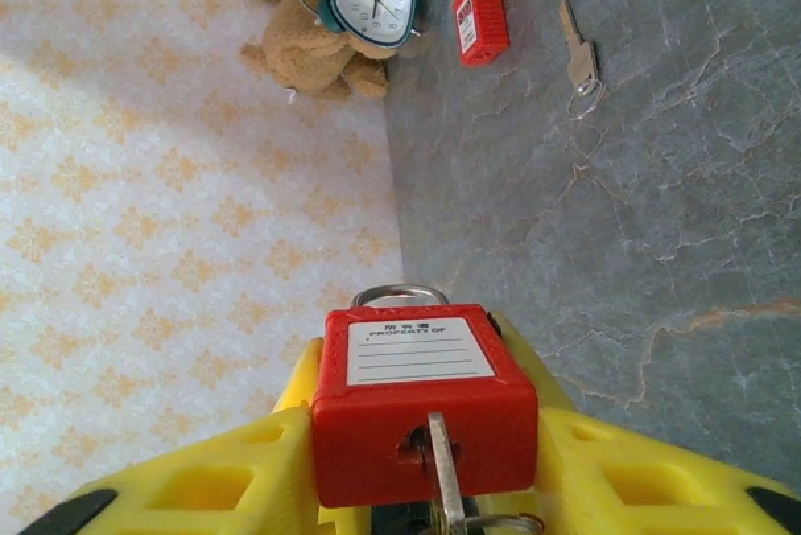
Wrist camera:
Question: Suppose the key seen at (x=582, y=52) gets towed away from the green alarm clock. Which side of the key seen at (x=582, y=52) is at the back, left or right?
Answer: left

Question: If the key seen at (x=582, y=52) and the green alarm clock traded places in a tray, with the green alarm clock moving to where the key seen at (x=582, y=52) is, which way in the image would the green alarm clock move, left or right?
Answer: right

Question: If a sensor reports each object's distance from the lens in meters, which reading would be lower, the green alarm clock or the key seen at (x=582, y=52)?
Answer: the key

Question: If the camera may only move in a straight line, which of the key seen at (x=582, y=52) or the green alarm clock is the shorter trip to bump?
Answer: the key

